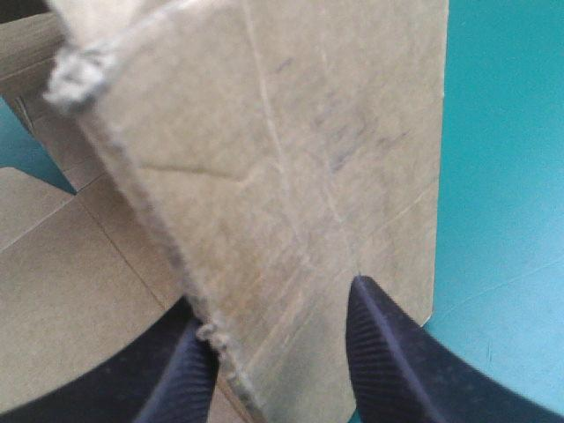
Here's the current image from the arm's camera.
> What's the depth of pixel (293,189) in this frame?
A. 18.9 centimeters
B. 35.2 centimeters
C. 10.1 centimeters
C
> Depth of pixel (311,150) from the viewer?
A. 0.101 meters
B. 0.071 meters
A
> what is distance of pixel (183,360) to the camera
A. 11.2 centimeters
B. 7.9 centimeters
B
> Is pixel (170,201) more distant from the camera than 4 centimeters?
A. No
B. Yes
B
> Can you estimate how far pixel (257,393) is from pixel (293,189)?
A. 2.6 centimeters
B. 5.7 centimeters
B
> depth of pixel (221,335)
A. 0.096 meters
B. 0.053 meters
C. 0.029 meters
A
